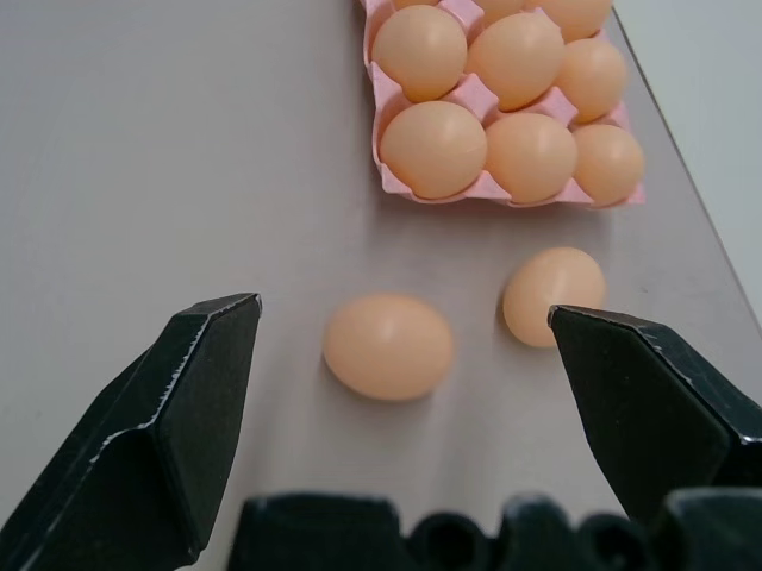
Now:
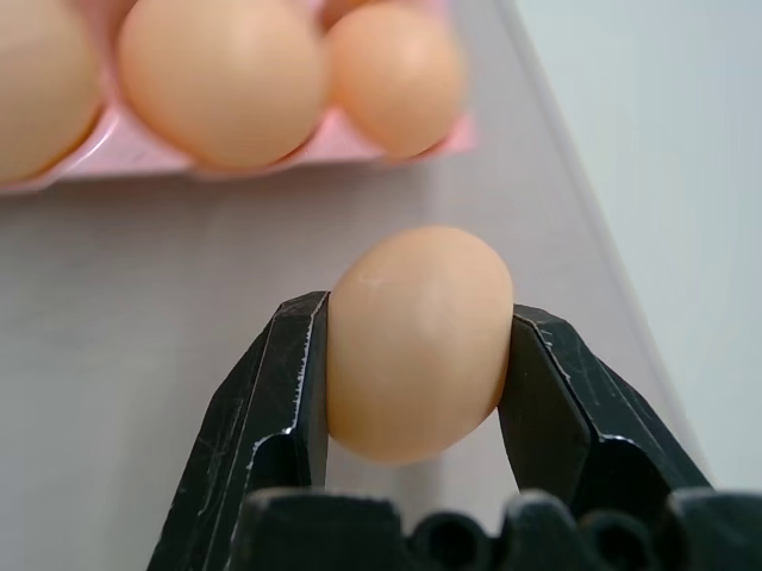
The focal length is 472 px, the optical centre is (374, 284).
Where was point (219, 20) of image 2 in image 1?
[526, 133]
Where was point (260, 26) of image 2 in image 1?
[544, 135]
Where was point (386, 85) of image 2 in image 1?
[602, 163]
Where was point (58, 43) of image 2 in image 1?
[463, 143]
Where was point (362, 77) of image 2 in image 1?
[589, 159]
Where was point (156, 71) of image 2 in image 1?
[495, 155]
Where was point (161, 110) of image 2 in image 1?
[495, 172]
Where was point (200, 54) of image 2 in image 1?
[518, 148]
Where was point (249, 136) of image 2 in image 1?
[535, 186]
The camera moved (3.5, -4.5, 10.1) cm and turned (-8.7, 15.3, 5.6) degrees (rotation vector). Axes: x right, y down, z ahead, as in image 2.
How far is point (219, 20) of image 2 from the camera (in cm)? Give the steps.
In image 1: (526, 133)
Lens distortion: small
Without the rotation = (526, 133) rotated by (8.7, -15.3, -5.6) degrees = (381, 50)
Shift in x = 381 - 219 = 162 px
Pixels from centre = 381 - 374 = 7 px
Depth = (focal length * move right - pixels from centre * move ahead) / shift = (472 * 3.5 - 7 * 10.1) / 162 = (1652 - 70.7) / 162 = 1581.3 / 162 = 9.8 cm
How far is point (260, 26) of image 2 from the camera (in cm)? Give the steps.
In image 1: (544, 135)
Lens distortion: small
Without the rotation = (544, 135) rotated by (8.7, -15.3, -5.6) degrees = (399, 52)
Shift in x = 399 - 260 = 139 px
Pixels from centre = 399 - 374 = 25 px
Depth = (focal length * move right - pixels from centre * move ahead) / shift = (472 * 3.5 - 25 * 10.1) / 139 = (1652 - 252.5) / 139 = 1399.5 / 139 = 10.1 cm
